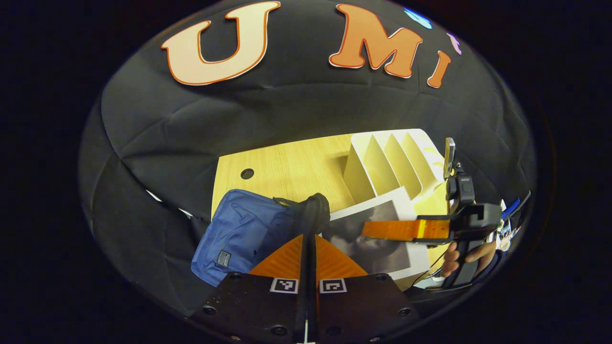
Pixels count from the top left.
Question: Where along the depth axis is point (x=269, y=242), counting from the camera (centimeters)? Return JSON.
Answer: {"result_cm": 32.1}

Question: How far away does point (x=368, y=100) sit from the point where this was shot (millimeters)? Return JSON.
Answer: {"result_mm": 513}

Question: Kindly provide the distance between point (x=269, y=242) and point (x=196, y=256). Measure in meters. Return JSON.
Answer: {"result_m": 0.208}

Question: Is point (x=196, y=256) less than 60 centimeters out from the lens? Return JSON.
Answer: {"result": true}

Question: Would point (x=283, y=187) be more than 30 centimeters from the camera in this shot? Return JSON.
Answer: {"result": true}

